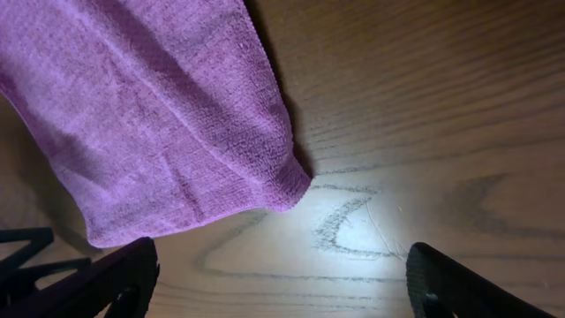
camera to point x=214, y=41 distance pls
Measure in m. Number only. 0.200
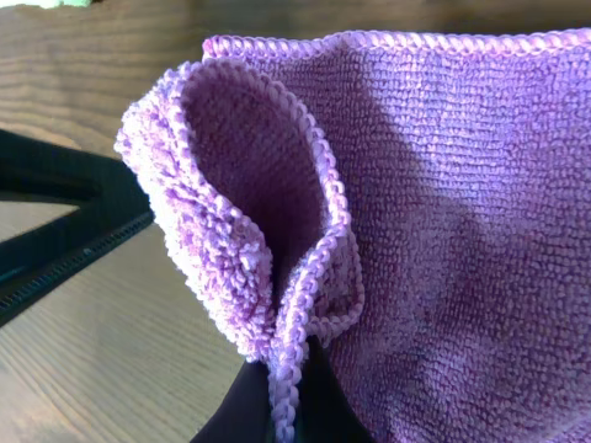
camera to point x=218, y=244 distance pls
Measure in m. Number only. 0.088
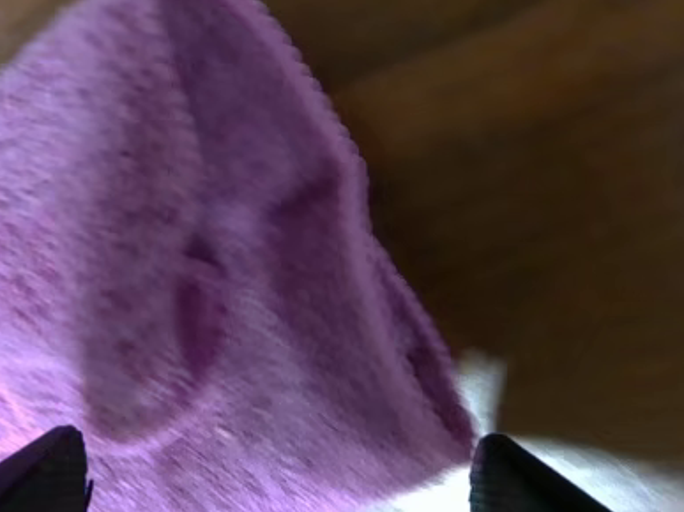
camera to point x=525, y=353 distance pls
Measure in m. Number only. 0.101
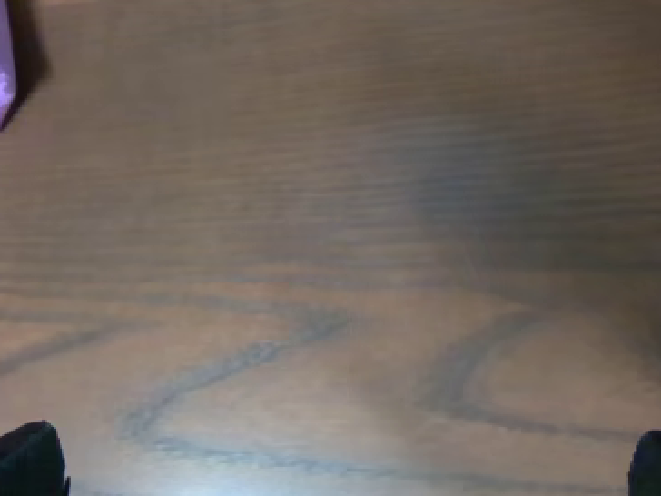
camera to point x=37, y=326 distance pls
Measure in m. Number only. 0.288
